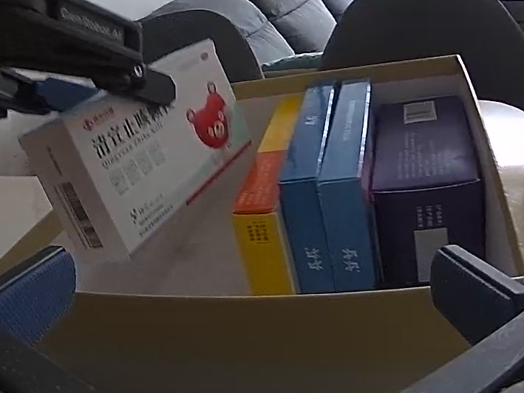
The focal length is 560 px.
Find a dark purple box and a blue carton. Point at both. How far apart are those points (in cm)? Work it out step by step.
Dark purple box: pixel (426, 176), depth ≈ 31.7 cm
Blue carton: pixel (344, 183), depth ≈ 29.0 cm
Gap in the image plane ≈ 5.4 cm
Depth gap = 31.7 − 29.0 = 2.7 cm
Total distance = √(gap in the image plane² + depth gap²) = √(5.4² + 2.7²) = 6.0 cm
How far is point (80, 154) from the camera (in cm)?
21.8
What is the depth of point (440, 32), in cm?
101.0
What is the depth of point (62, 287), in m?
0.110
